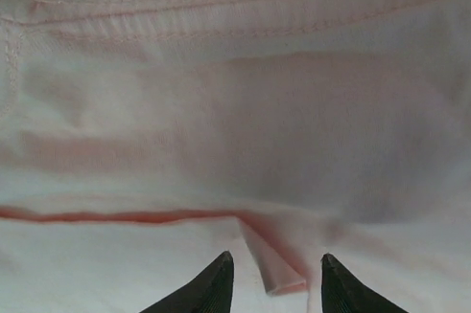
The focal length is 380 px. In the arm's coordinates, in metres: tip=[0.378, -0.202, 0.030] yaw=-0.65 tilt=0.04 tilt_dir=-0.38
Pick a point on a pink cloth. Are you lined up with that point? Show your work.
Pink cloth: at (153, 131)
Spot straight below the gripper: (275, 233)
Gap right in the picture ≈ -0.039 m
Gap up in the picture ≈ 0.052 m
Picture right, in the arm's axes = (cos(yaw), sin(yaw)) = (cos(-0.65), sin(-0.65)) = (0.796, -0.605)
Picture up, in the arm's axes = (-sin(yaw), cos(yaw)) = (0.605, 0.796)
Move = gap right * picture right + gap up * picture up = -0.039 * (0.796, -0.605) + 0.052 * (0.605, 0.796) = (0.000, 0.065) m
Target = tip + move = (0.378, -0.202) + (0.000, 0.065) = (0.378, -0.137) m
Length of the move = sqrt(0.000^2 + 0.065^2) = 0.065 m
Lined up (within 0.02 m)? 0.065 >= 0.02, so no
